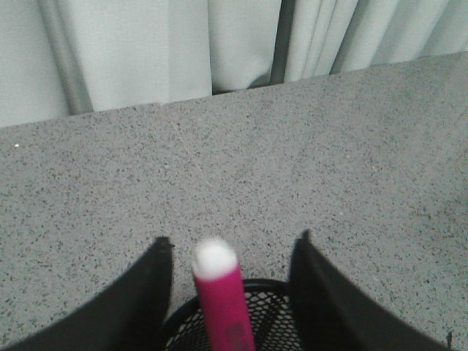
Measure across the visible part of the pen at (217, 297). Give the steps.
True size ≈ 1.5 cm
Opposite edges: (199, 301), (244, 292)
Size in the image = √((244 − 199)² + (301 − 292)²) = 46 px
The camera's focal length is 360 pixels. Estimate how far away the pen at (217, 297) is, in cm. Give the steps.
Distance = focal length × true size / size in the image = 360 × 1.5 / 46 = 11.7 cm
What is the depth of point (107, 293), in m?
0.08
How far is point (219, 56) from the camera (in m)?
0.41
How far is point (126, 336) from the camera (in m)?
0.06
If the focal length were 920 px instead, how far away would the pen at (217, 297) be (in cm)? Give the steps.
Distance = focal length × true size / size in the image = 920 × 1.5 / 46 = 30.0 cm
